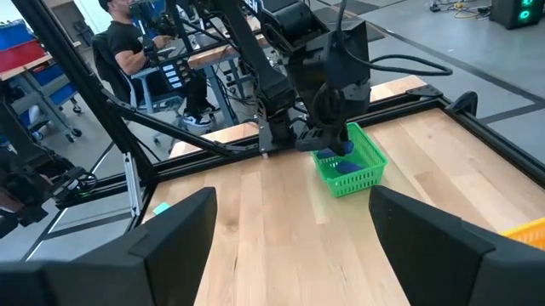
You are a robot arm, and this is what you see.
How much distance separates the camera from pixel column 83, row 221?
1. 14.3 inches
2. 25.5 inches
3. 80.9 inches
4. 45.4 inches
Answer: 3
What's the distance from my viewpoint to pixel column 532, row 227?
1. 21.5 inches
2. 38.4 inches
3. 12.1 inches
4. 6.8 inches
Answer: 3
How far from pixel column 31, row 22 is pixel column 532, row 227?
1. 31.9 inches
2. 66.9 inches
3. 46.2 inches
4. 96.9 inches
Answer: 1
